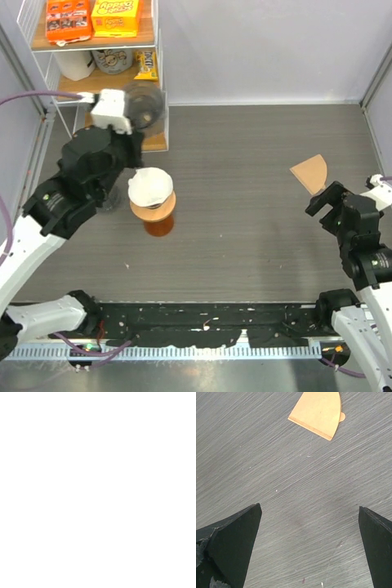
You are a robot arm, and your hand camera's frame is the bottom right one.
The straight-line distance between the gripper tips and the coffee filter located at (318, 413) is 26.4 centimetres.
